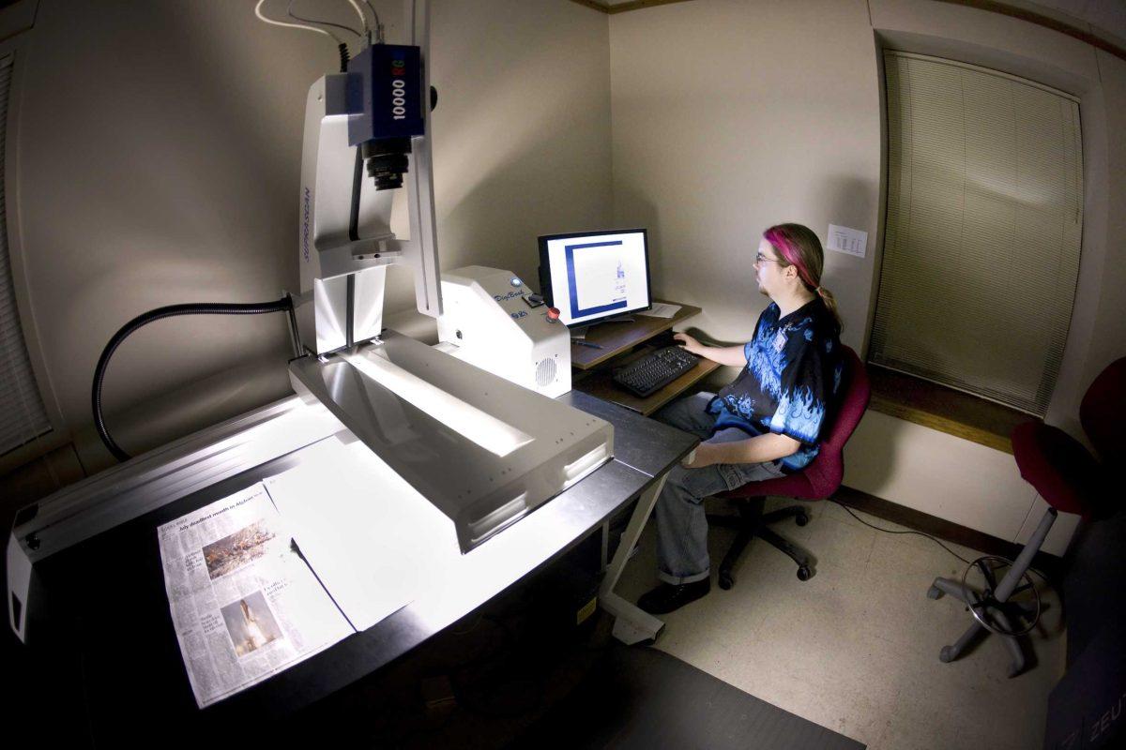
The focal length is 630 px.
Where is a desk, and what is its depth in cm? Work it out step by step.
Position in the image: (136, 621)
Endpoints: (28, 643), (694, 441)
Apparent size = sqrt((694 - 28)**2 + (643 - 441)**2) = 696 px
Real size ~ 149.8 cm
Distance = focal length * real size / apparent size = 630 * 149.8 / 696 = 135.6 cm
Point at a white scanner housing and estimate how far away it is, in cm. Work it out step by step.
Position in the image: (503, 330)
Endpoints: (441, 277), (570, 384)
Apparent size = sqrt((570 - 441)**2 + (384 - 277)**2) = 168 px
Real size ~ 54.0 cm
Distance = focal length * real size / apparent size = 630 * 54.0 / 168 = 202.5 cm
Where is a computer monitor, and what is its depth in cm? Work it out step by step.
Position in the image: (595, 275)
Endpoints: (540, 276), (647, 272)
Apparent size = sqrt((647 - 540)**2 + (276 - 272)**2) = 107 px
Real size ~ 47.4 cm
Distance = focal length * real size / apparent size = 630 * 47.4 / 107 = 279.1 cm
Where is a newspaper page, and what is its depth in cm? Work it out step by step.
Position in the image: (241, 595)
Endpoints: (214, 502), (266, 676)
Apparent size = sqrt((266 - 214)**2 + (676 - 502)**2) = 182 px
Real size ~ 38.4 cm
Distance = focal length * real size / apparent size = 630 * 38.4 / 182 = 132.9 cm
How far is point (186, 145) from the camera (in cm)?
178.6
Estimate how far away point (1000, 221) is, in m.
2.630
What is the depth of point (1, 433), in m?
1.588
